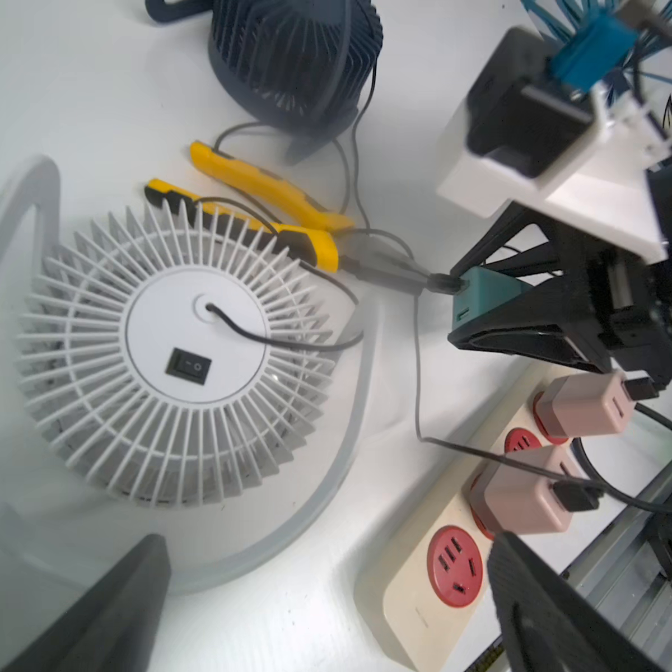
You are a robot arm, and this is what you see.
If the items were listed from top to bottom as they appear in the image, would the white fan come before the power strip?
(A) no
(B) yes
B
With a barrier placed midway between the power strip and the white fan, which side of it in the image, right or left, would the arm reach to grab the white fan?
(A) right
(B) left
B
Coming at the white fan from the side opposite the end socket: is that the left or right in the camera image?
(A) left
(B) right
A
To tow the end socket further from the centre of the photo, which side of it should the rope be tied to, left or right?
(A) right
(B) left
A
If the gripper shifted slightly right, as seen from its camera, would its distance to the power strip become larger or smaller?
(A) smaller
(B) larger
A
